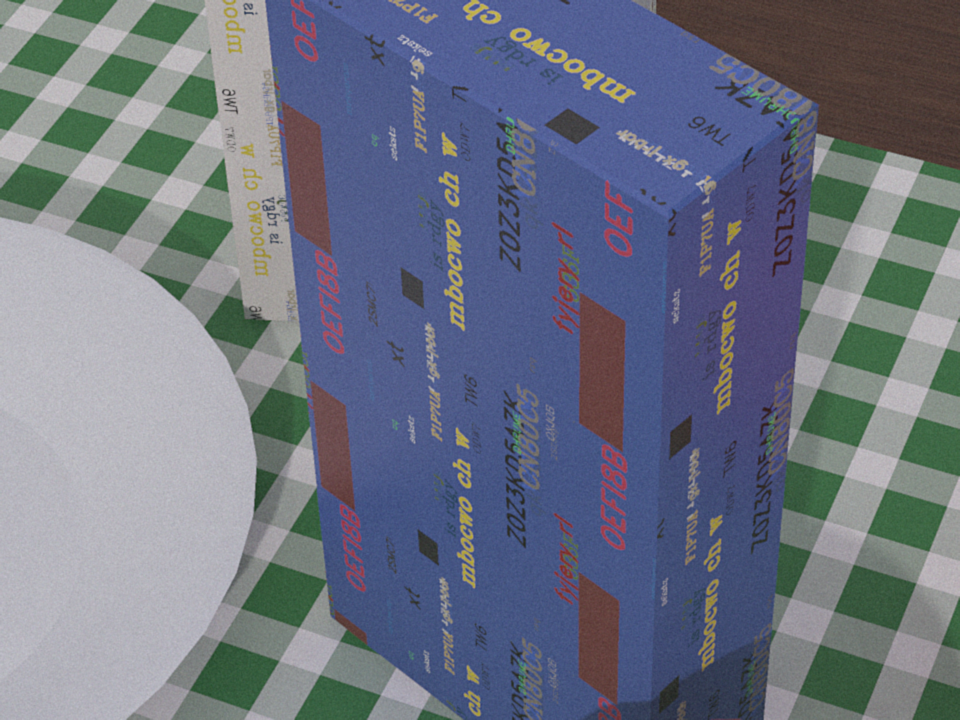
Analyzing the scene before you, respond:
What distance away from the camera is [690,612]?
0.478m

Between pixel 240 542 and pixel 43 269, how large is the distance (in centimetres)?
10.4

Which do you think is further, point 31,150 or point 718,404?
point 31,150

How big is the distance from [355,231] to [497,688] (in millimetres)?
111

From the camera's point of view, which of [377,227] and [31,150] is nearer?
[377,227]

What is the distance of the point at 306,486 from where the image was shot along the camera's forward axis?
596 mm

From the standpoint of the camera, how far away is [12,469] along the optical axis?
597mm

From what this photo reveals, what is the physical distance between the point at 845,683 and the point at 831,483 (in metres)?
0.057

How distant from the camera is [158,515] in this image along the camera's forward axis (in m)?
0.575

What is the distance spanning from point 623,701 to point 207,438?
134 millimetres

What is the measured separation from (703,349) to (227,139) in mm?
196

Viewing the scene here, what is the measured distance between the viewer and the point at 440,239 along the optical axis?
0.448m

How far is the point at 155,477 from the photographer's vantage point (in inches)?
22.96

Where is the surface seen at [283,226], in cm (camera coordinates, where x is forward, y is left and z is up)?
(61.0, 4.6, 3.1)

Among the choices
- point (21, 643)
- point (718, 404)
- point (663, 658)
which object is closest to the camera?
point (718, 404)

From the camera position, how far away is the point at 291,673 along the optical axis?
55.9cm

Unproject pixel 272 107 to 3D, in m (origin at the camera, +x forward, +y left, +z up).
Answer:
(0.584, 0.047, 0.057)

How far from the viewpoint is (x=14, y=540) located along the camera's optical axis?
0.582 metres

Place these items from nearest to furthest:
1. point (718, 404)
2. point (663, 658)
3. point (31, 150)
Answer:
point (718, 404) < point (663, 658) < point (31, 150)

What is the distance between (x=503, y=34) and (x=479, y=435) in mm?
83

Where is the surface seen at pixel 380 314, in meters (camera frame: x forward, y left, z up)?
(0.478, 0.018, 0.008)

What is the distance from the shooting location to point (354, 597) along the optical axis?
554 millimetres
